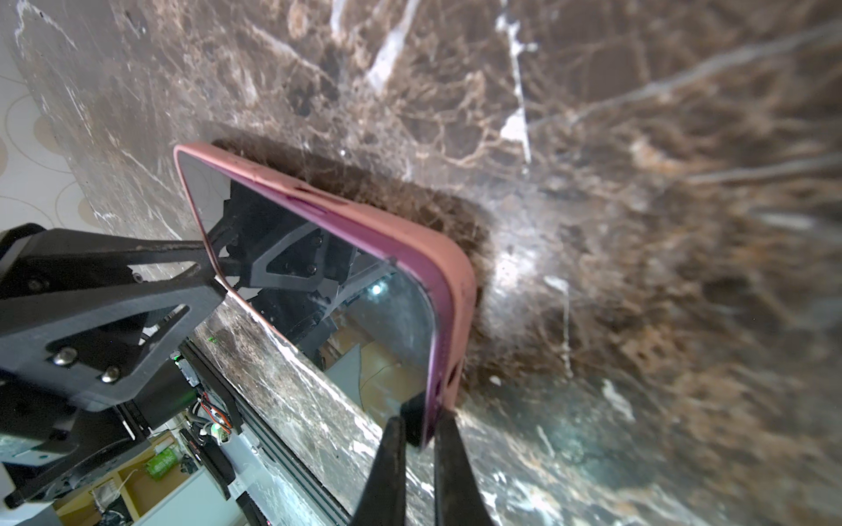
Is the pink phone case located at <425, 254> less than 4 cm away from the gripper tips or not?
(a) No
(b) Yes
a
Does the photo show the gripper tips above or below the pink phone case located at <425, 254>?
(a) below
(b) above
a
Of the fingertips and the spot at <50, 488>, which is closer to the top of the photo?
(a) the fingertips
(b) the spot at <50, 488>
a
